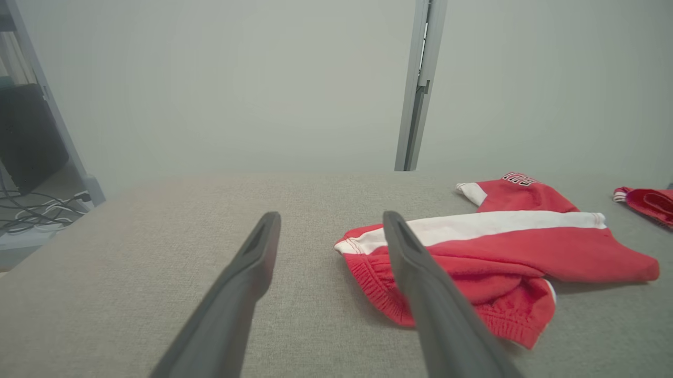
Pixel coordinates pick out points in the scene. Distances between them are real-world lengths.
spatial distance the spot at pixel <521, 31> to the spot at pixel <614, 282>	65 cm
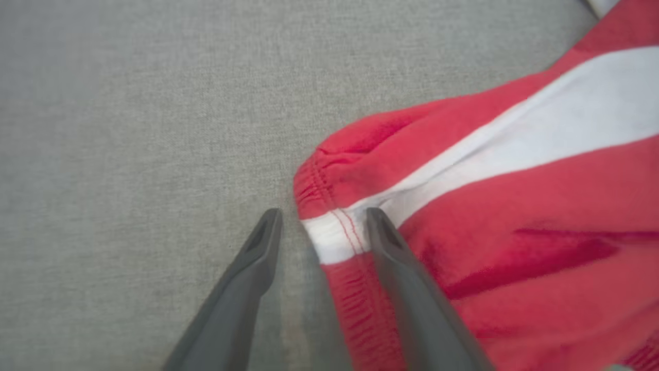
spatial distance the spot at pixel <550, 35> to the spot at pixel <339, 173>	16 cm
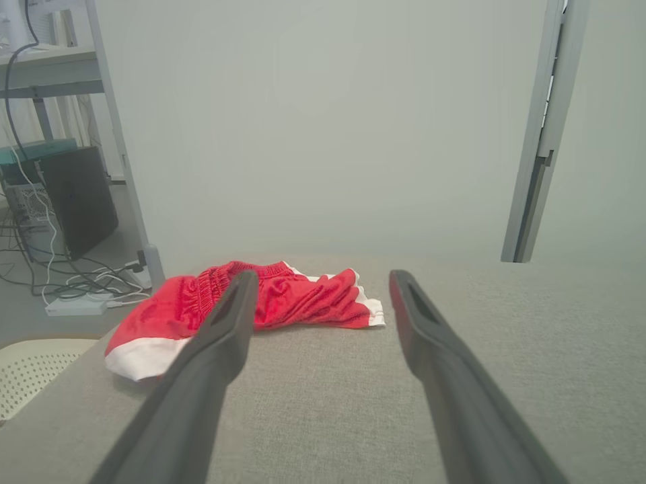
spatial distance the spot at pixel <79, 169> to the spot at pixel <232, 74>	128 cm
